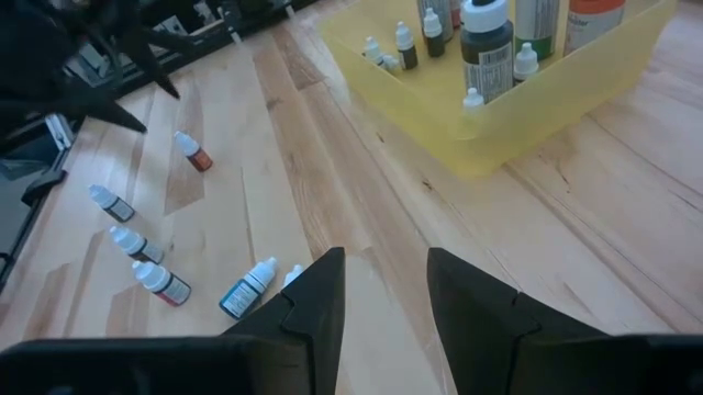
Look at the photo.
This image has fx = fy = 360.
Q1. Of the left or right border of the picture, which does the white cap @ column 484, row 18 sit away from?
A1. left

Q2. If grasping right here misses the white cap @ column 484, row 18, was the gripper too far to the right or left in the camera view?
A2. left

